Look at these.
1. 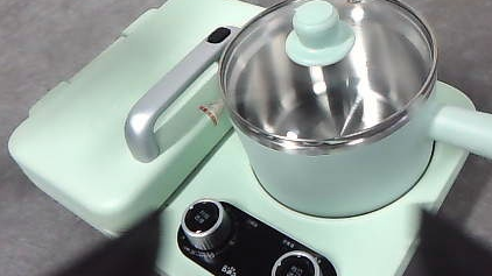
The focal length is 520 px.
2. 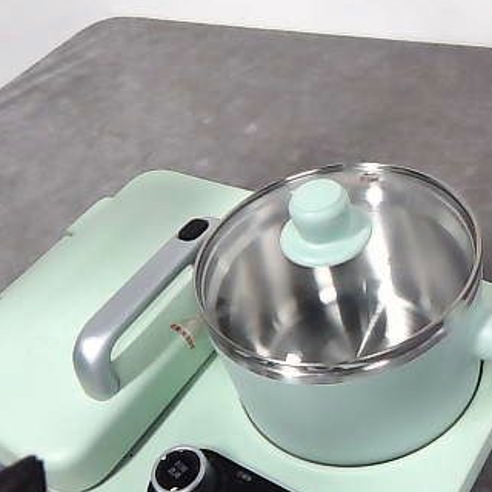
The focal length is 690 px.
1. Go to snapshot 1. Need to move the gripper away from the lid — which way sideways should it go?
left
